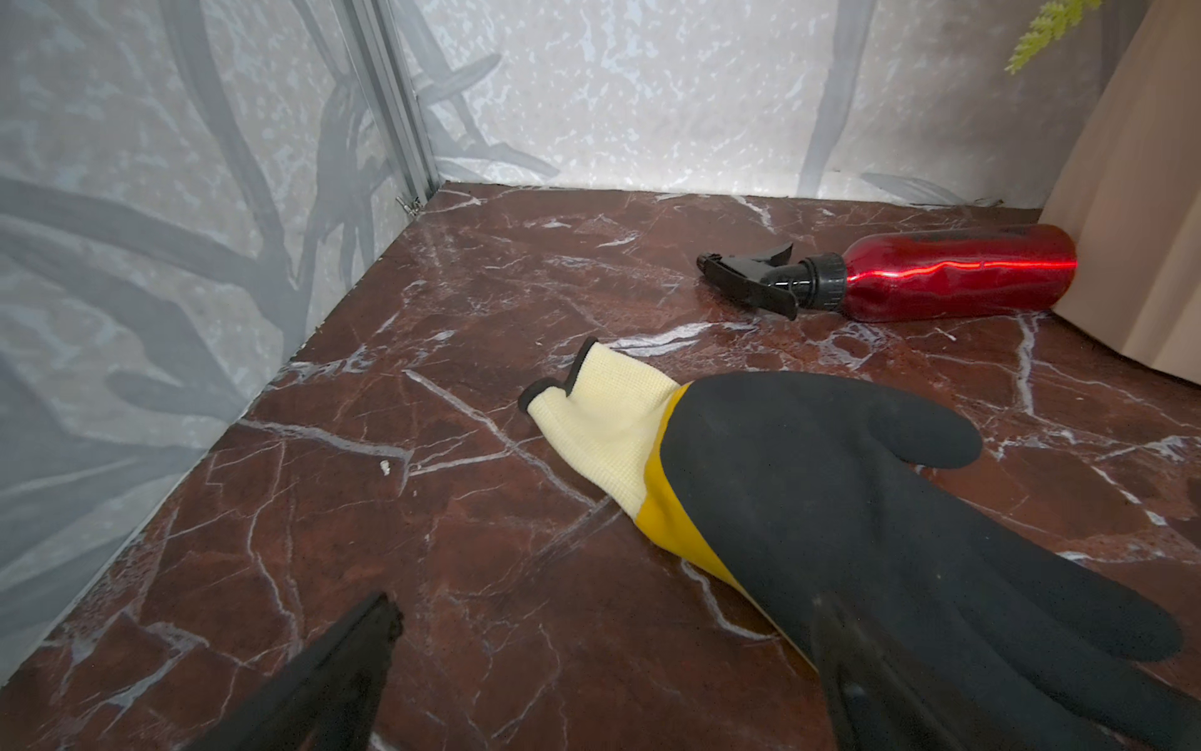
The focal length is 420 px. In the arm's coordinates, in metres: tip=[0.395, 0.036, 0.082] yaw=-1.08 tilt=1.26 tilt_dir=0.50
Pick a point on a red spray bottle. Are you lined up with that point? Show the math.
Red spray bottle: pixel (990, 270)
Going straight down, the gripper lands at: (607, 686)
Error right in the image ≈ 0.217 m
Error up in the image ≈ 0.169 m
Image right, in the arm's axes = (cos(yaw), sin(yaw)) = (cos(-1.08), sin(-1.08)) = (0.471, -0.882)
Image up, in the arm's axes = (-sin(yaw), cos(yaw)) = (0.882, 0.471)
Move = error right × image right + error up × image up = 0.217 × (0.471, -0.882) + 0.169 × (0.882, 0.471) = (0.251, -0.112) m
Target = tip + move = (0.395, 0.036) + (0.251, -0.112) = (0.646, -0.076) m
Distance to move = √(0.251² + (-0.112)²) = 0.275 m
Lined up (within 0.02 m)? 0.275 ≥ 0.02, so no
